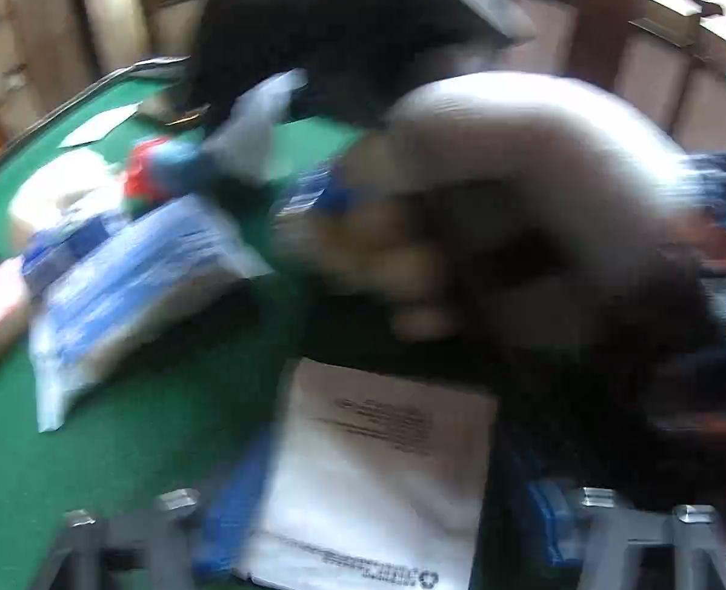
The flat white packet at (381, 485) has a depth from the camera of 10.7 cm.
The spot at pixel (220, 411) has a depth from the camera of 13.0 cm.
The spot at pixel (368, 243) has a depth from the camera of 11.4 cm.
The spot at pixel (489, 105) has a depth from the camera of 7.8 cm.
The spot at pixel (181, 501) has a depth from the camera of 8.1 cm.
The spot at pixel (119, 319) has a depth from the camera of 14.0 cm.
